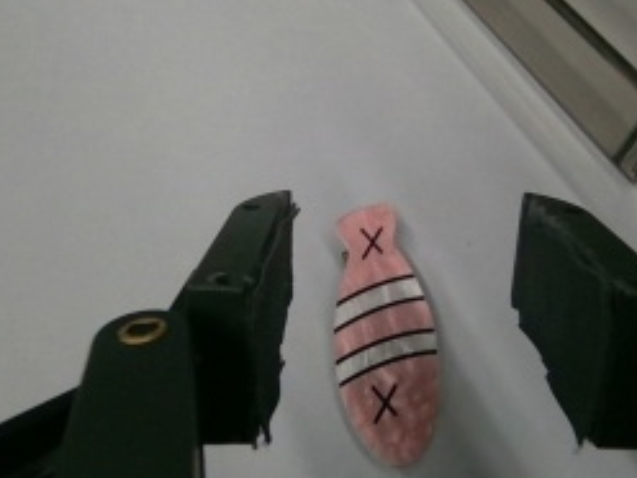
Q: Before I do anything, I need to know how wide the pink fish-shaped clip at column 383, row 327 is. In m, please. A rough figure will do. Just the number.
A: 0.02
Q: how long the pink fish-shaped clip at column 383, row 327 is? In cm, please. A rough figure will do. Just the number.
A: 6
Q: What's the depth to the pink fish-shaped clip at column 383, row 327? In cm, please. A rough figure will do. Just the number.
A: 13
